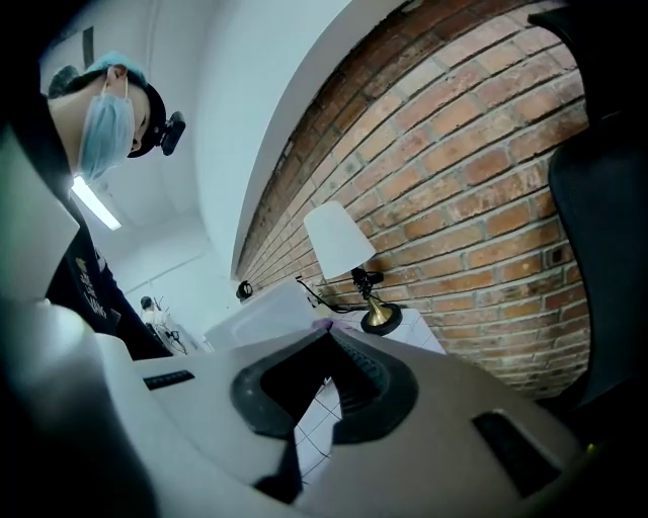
The camera depth at the spot at pixel <408, 286> is 429 mm.
The camera depth at the spot at pixel <315, 157> is 463 mm.
The camera depth at the spot at pixel <243, 230> is 1008 mm.
The camera depth at the spot at pixel <391, 234> is 404 mm.
The camera depth at the spot at pixel <222, 172> is 757 mm.
The camera depth at the spot at pixel <418, 331> is 359 mm.
The image puts the spot at pixel <357, 247> at a depth of 355 mm.
